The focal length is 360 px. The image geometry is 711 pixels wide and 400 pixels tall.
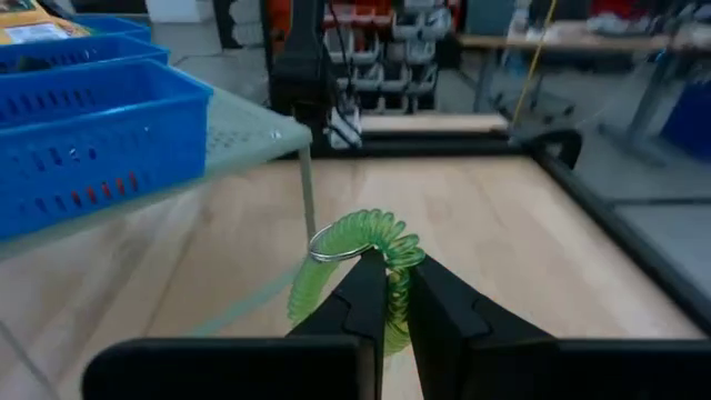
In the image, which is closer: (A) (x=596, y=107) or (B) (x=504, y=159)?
(B) (x=504, y=159)

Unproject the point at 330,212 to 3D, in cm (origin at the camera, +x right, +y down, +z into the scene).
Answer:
(-3.4, 1.3, 46.1)

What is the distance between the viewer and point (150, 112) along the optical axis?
0.187 metres

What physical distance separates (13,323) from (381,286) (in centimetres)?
39.9

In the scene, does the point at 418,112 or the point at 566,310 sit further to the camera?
the point at 418,112

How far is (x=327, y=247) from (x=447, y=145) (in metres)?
0.519

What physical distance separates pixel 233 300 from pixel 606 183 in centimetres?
248.4

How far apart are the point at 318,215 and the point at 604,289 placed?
0.323 m

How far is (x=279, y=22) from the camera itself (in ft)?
7.596

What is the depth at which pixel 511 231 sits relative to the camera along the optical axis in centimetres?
43.3

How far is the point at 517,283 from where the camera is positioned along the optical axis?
363 millimetres

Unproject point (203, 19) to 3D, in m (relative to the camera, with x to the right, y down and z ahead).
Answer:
(-2.000, -2.392, 4.630)

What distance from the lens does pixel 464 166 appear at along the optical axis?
56.7cm

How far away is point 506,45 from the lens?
188.7cm

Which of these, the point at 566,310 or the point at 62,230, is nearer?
the point at 62,230

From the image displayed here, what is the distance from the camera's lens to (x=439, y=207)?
47.3 centimetres

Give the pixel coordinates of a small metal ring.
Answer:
(334,243)

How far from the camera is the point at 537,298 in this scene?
1.138ft

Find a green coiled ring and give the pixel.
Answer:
(357, 231)
